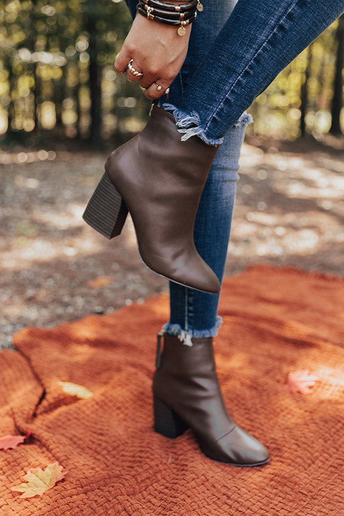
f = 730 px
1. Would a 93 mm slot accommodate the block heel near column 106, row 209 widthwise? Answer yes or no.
Yes.
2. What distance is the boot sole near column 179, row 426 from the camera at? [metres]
1.085 m.
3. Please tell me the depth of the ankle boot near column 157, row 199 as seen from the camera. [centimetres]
91.0 cm.
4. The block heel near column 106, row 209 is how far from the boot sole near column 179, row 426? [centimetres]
35.7 cm.
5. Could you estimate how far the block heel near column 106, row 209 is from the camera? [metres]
0.946 m.
